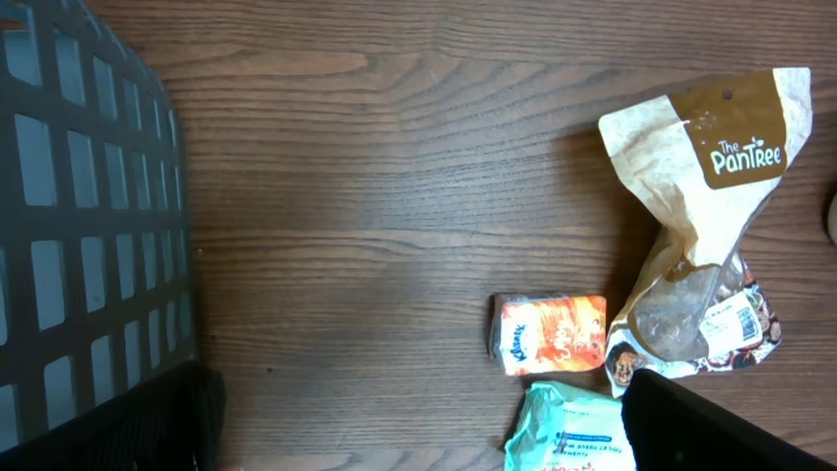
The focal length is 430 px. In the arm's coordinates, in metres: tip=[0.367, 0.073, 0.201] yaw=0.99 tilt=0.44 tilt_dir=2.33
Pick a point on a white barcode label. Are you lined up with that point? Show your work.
White barcode label: at (730, 329)
Going straight down, the gripper lands at: (386, 276)
Offset right in the picture ≈ 0.247 m
Offset up in the picture ≈ -0.035 m
Picture right, in the arm's axes = (cos(yaw), sin(yaw)) = (cos(0.99), sin(0.99)) = (0.549, 0.836)
Picture up, in the arm's axes = (-sin(yaw), cos(yaw)) = (-0.836, 0.549)
Move = offset right × picture right + offset up × picture up = 0.247 × (0.549, 0.836) + (-0.035) × (-0.836, 0.549) = (0.165, 0.187) m
Goal = tip + move = (0.367, 0.073) + (0.165, 0.187) = (0.532, 0.260) m
Length of the move = √(0.165² + 0.187²) = 0.249 m
Lined up (within 0.02 m)? 0.249 ≥ 0.02, so no
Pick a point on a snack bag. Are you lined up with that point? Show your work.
Snack bag: at (704, 144)
Going straight down, the gripper lands at: (386, 276)
Offset right in the picture ≈ 0.183 m
Offset up in the picture ≈ 0.086 m
Picture right, in the arm's axes = (cos(yaw), sin(yaw)) = (cos(0.99), sin(0.99)) = (0.549, 0.836)
Picture up, in the arm's axes = (-sin(yaw), cos(yaw)) = (-0.836, 0.549)
Move = offset right × picture right + offset up × picture up = 0.183 × (0.549, 0.836) + 0.086 × (-0.836, 0.549) = (0.029, 0.200) m
Goal = tip + move = (0.367, 0.073) + (0.029, 0.200) = (0.396, 0.273) m
Length of the move = √(0.029² + 0.200²) = 0.202 m
Lined up (within 0.02 m)? 0.202 ≥ 0.02, so no
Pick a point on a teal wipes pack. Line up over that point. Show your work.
Teal wipes pack: at (568, 438)
Going straight down, the gripper lands at: (386, 276)
Offset right in the picture ≈ 0.127 m
Offset up in the picture ≈ -0.111 m
Picture right, in the arm's axes = (cos(yaw), sin(yaw)) = (cos(0.99), sin(0.99)) = (0.549, 0.836)
Picture up, in the arm's axes = (-sin(yaw), cos(yaw)) = (-0.836, 0.549)
Move = offset right × picture right + offset up × picture up = 0.127 × (0.549, 0.836) + (-0.111) × (-0.836, 0.549) = (0.163, 0.045) m
Goal = tip + move = (0.367, 0.073) + (0.163, 0.045) = (0.530, 0.118) m
Length of the move = √(0.163² + 0.045²) = 0.169 m
Already lined up (within 0.02 m)? 0.169 ≥ 0.02, so no
